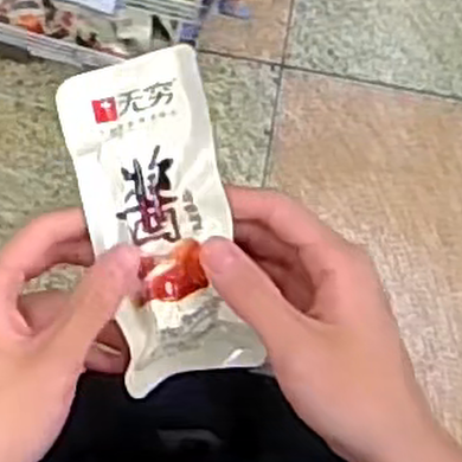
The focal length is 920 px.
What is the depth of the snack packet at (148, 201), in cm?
44.0
